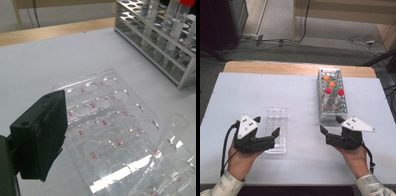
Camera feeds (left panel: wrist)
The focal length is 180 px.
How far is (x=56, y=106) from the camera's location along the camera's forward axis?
8.5cm

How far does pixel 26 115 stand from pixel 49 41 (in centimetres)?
36.1

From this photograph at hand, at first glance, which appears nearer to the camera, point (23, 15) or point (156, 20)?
point (156, 20)

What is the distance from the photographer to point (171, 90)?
0.303 metres

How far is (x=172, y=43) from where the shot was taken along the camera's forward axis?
29.8 centimetres

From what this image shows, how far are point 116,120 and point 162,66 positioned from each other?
207 millimetres

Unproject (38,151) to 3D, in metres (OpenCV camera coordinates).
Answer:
(-0.022, 0.020, 0.069)

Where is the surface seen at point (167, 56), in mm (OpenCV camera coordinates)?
(126, -74, 308)

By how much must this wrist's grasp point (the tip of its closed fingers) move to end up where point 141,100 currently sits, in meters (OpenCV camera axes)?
(0.027, 0.001, 0.079)

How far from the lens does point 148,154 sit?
0.484 feet

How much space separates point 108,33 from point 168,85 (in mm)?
211

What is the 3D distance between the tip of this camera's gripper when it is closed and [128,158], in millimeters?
59

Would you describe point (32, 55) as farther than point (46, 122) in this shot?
Yes

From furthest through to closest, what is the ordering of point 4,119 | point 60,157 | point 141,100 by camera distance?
point 4,119
point 60,157
point 141,100

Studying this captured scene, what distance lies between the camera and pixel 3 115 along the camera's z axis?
0.844 feet

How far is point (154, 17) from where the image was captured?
1.092 feet

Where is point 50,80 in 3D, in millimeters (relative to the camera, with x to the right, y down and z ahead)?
(-80, -30, 312)

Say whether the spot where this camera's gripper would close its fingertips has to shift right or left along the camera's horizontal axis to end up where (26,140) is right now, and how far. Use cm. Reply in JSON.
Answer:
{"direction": "left", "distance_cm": 4.7}

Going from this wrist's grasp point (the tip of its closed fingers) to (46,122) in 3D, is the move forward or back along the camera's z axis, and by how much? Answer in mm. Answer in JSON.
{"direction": "back", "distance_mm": 36}

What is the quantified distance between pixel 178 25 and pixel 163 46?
0.162ft

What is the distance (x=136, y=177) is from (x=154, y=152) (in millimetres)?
28

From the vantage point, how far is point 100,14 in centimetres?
232.6

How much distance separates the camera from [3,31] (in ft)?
6.071

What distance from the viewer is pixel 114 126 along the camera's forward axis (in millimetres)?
166

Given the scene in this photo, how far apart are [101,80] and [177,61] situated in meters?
0.161

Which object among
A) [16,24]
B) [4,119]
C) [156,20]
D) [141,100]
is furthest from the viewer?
[16,24]

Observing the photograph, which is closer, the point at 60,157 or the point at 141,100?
the point at 141,100
